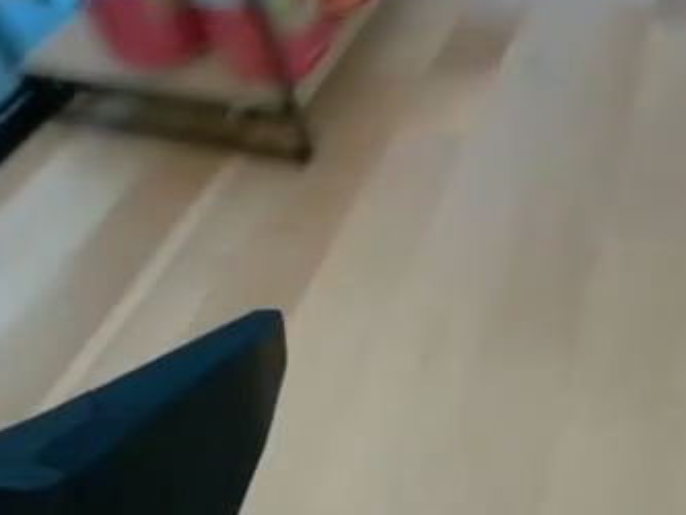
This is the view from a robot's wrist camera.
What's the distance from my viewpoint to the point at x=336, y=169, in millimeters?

404

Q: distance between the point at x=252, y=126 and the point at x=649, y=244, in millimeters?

258

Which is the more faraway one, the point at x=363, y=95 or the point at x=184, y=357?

point at x=363, y=95

